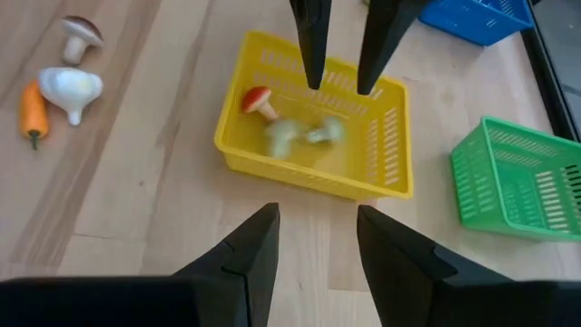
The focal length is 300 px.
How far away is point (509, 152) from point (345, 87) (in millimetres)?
212

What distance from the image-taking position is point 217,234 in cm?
22.5

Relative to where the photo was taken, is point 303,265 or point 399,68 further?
point 399,68

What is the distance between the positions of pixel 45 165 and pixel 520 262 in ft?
1.444

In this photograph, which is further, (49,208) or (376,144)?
(376,144)

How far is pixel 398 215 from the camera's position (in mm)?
284

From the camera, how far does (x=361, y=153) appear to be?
0.951 feet

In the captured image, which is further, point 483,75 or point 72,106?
point 483,75

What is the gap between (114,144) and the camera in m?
0.225

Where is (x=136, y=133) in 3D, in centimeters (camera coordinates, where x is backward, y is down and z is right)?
(-23.3, -2.5, -12.3)

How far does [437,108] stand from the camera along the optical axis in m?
0.359

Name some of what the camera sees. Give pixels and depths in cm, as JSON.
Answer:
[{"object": "red-capped mushroom", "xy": [259, 100], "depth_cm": 24.9}]

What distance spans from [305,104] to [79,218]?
0.207 m

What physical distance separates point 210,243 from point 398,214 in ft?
0.575

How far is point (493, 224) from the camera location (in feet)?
0.876

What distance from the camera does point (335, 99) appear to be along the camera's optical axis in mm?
286

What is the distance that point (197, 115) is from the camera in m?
0.255

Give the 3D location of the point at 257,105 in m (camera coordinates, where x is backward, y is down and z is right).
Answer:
(-0.250, -0.051, -0.029)
